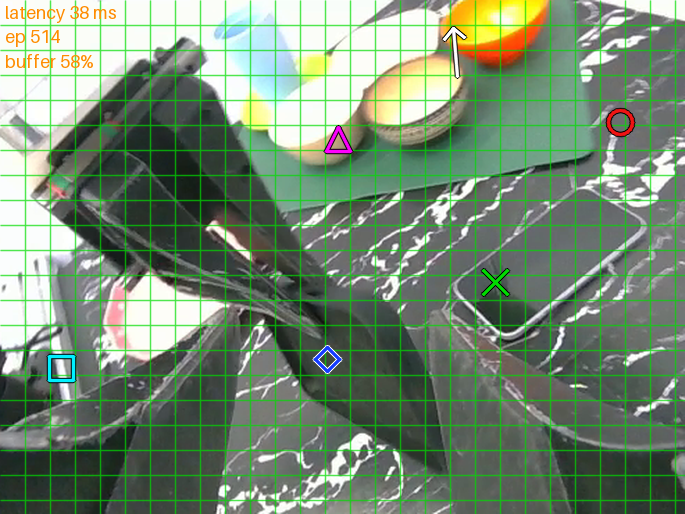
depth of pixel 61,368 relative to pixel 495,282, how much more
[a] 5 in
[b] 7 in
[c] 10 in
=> [b] 7 in
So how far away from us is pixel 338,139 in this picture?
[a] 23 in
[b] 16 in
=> [a] 23 in
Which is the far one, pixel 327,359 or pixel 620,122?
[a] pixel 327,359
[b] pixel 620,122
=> [b] pixel 620,122
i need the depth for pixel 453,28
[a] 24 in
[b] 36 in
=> [a] 24 in
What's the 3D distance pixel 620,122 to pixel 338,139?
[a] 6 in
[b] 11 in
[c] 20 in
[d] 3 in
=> [b] 11 in
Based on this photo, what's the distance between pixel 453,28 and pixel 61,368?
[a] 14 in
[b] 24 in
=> [b] 24 in
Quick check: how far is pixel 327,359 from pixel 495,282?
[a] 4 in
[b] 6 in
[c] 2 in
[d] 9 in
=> [d] 9 in
